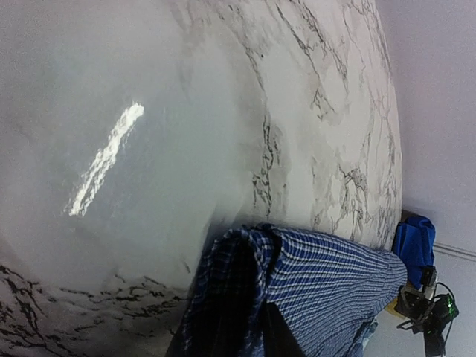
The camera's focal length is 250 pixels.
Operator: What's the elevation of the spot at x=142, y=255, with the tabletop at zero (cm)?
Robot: 0.0 centimeters
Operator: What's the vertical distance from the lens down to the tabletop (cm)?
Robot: 6.3 centimeters
